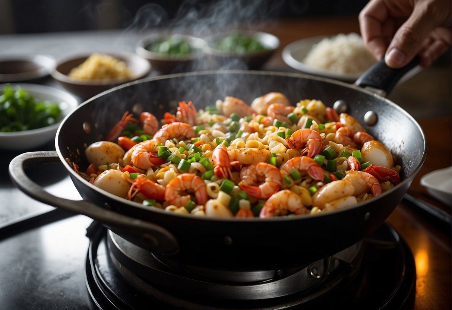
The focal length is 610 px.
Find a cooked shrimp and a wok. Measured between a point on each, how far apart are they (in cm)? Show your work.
Cooked shrimp: at (283, 205), depth: about 49.3 cm
Wok: at (234, 231), depth: about 45.2 cm
Offset across the image: about 4.3 cm
Depth offset = 49.3 - 45.2 = 4.1 cm
Total distance = sqrt(offset across the image^2 + depth offset^2) = sqrt(4.3^2 + 4.1^2) = 5.9 cm
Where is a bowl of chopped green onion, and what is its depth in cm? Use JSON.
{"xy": [241, 48], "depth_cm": 104.4}
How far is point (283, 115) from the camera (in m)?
0.66
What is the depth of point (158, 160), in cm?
57.5
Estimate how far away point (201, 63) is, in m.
1.02
